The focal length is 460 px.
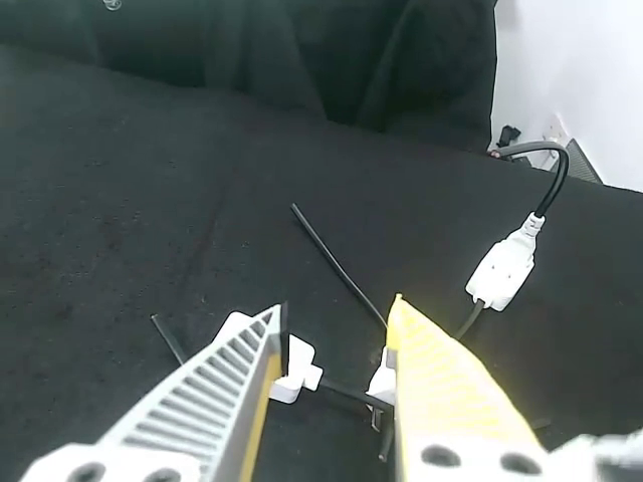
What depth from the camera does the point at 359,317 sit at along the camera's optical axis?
280 mm

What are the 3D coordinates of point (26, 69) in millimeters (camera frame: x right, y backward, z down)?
(-251, -403, -146)

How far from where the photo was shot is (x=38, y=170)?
12.49 inches

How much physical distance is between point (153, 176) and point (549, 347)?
11.55 inches

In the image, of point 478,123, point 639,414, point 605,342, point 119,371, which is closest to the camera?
point 119,371

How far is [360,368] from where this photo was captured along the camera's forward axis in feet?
0.84

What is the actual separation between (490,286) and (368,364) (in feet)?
0.33

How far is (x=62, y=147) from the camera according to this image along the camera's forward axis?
0.34 m

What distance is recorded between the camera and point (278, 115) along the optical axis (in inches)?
16.85

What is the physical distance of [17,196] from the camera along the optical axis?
0.974 ft

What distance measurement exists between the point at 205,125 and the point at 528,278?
286 millimetres

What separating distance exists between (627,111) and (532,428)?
110.1cm

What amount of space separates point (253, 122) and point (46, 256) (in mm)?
211

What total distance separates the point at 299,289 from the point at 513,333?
14.0 centimetres

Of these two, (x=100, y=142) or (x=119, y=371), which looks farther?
(x=100, y=142)

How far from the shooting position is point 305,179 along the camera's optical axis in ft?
1.21

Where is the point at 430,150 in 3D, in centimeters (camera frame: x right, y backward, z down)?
(11.4, -43.6, -8.1)

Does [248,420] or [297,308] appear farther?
[297,308]

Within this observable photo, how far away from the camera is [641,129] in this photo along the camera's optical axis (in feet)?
3.34

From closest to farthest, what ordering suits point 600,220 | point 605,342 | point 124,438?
point 124,438 < point 605,342 < point 600,220

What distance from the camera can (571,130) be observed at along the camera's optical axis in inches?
49.06

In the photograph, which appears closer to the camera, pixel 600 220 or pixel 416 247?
pixel 416 247

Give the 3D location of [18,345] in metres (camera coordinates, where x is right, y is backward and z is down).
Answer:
(-0.146, -0.228, 0.055)
